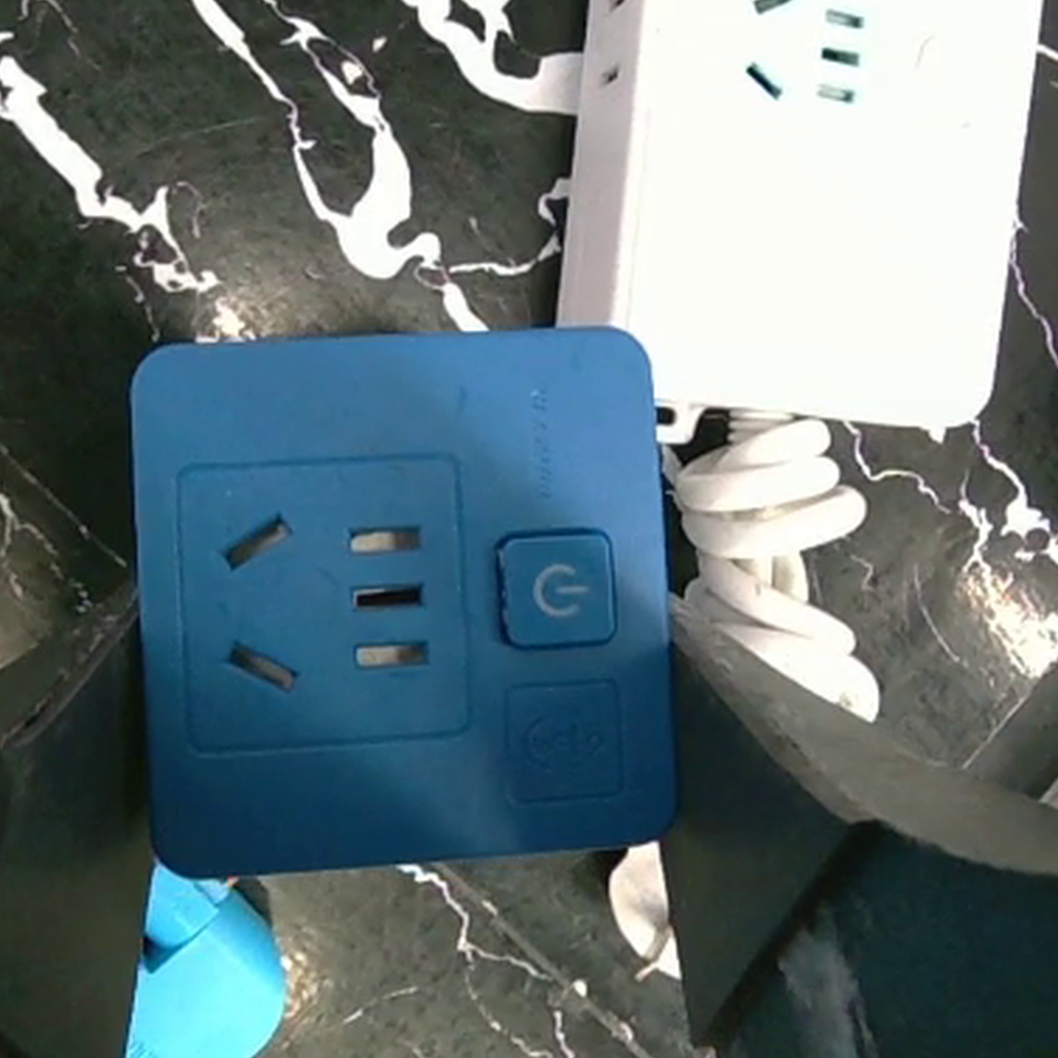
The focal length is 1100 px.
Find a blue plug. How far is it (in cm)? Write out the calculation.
Position in the image: (402, 537)
Opposite edges: (389, 337), (417, 861)
Size in pixels = sqrt((417 - 389)^2 + (861 - 337)^2) = 525 px
Actual size ≈ 5.7 cm
Distance from the camera = focal length * actual size / size in pixels = 1100 * 5.7 / 525 = 11.9 cm
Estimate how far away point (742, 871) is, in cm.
10.3
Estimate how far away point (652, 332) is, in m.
0.183
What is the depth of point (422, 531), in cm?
12.0
